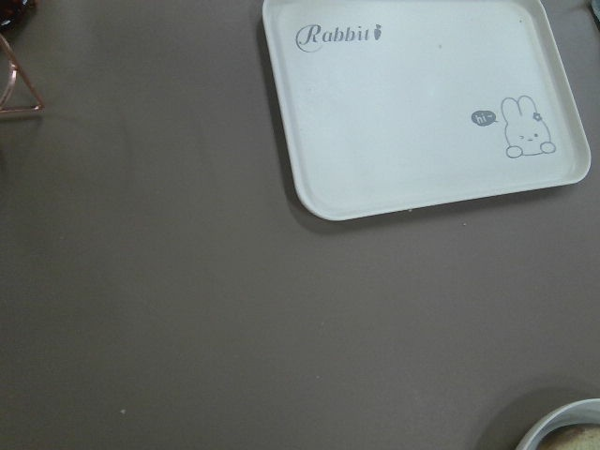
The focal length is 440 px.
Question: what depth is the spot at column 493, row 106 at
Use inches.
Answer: Its depth is about 16.9 in.

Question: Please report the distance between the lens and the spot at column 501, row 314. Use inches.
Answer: Approximately 15.2 in.

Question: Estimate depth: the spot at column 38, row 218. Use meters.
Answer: It's 0.313 m away.

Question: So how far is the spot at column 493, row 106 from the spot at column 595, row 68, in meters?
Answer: My estimate is 0.152 m.

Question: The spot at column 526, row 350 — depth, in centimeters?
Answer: Roughly 38.4 cm from the viewpoint.

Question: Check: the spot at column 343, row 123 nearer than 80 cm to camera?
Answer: Yes

